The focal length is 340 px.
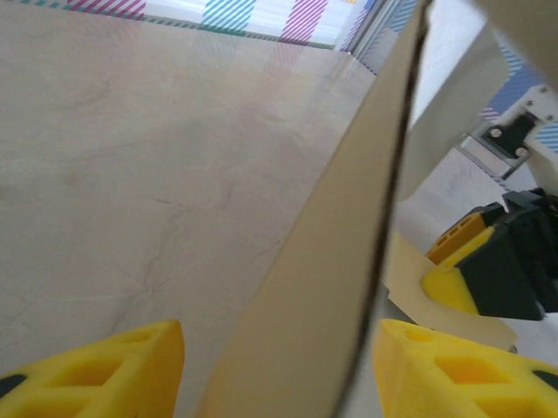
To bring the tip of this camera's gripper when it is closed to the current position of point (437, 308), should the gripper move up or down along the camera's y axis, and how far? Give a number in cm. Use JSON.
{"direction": "down", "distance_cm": 3.5}

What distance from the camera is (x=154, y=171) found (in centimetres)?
25.0

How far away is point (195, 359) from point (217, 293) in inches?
1.63

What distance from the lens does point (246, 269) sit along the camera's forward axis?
22.9 centimetres

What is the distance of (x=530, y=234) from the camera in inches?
7.94

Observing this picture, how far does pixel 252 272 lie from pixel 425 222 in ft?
0.803

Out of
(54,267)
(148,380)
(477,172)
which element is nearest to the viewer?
(148,380)

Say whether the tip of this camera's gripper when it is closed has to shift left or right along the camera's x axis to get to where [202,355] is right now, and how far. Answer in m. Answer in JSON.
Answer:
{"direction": "left", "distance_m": 0.038}

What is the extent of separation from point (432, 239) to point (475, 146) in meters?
0.173

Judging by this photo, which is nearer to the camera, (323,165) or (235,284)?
(235,284)

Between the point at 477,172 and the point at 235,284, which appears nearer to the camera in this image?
the point at 235,284

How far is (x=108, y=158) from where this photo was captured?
0.781 ft

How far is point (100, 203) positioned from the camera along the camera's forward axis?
211 millimetres

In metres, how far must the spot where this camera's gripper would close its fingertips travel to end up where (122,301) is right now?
0.118

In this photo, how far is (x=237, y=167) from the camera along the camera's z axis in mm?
297

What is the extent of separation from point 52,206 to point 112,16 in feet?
0.923

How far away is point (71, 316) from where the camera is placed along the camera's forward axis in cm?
16.3

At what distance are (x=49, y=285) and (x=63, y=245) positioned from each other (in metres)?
0.025

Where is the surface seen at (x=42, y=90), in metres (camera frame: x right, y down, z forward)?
(-0.173, -0.090, 0.252)

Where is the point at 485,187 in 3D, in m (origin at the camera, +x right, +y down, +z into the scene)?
(0.349, -0.037, 0.562)

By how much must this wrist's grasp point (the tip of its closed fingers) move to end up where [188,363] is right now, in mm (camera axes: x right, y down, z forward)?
(-44, 43, 81)

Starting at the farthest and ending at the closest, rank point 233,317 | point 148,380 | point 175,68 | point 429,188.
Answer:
point 429,188 → point 175,68 → point 233,317 → point 148,380

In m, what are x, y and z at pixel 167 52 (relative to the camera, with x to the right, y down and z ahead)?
(-0.117, -0.174, 0.376)

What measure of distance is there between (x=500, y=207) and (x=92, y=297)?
10.80 inches

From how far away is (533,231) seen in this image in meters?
0.201

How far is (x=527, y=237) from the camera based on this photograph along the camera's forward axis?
0.202m

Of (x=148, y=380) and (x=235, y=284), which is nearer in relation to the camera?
(x=148, y=380)
